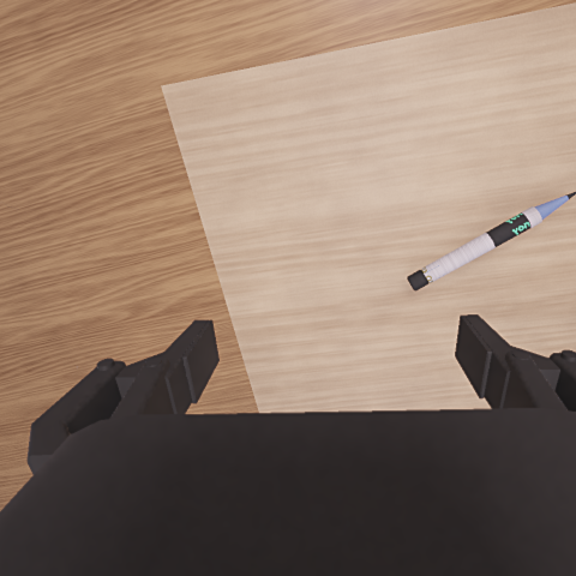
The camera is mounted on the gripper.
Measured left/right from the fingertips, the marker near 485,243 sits 9.8cm to the right.
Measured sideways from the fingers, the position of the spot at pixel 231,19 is 5.9cm to the left.
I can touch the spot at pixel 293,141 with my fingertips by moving 2.6cm to the left, 7.6cm up and 11.2cm forward.
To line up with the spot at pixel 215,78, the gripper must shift left.
